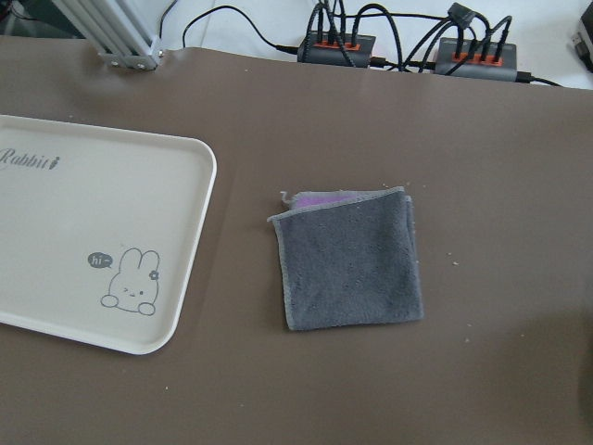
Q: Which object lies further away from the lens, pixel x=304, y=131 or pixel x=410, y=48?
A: pixel x=410, y=48
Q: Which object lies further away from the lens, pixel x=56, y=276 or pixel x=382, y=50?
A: pixel x=382, y=50
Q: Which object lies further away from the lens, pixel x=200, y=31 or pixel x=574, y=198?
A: pixel x=200, y=31
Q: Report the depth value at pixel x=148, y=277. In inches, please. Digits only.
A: 16.9
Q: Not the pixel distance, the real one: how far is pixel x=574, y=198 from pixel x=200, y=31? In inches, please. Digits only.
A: 20.8
